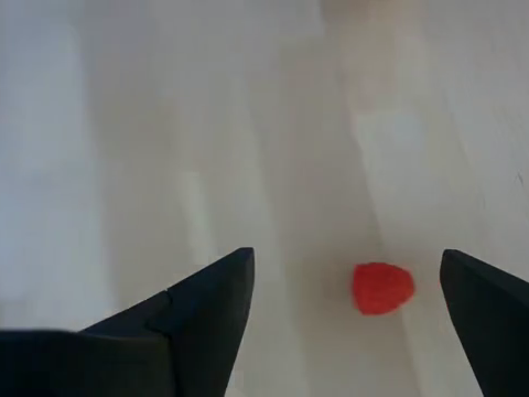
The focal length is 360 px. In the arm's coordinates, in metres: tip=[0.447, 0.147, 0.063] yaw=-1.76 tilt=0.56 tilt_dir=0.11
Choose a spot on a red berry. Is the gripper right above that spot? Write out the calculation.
Red berry: pixel (381, 288)
Going straight down, the gripper lands at: (362, 266)
Gap right in the image ≈ 0.008 m
Gap up in the image ≈ -0.010 m
Image right, in the arm's axes = (cos(yaw), sin(yaw)) = (cos(-1.76), sin(-1.76)) = (-0.188, -0.982)
Image up, in the arm's axes = (-sin(yaw), cos(yaw)) = (0.982, -0.188)
Move = gap right · image right + gap up · image up = 0.008 · (-0.188, -0.982) + (-0.010) · (0.982, -0.188) = (-0.011, -0.006) m
Goal = tip + move = (0.447, 0.147) + (-0.011, -0.006) = (0.436, 0.141) m
Distance to move = √((-0.011)² + (-0.006)²) = 0.013 m
Lined up (within 0.02 m)? 0.013 < 0.02, so yes
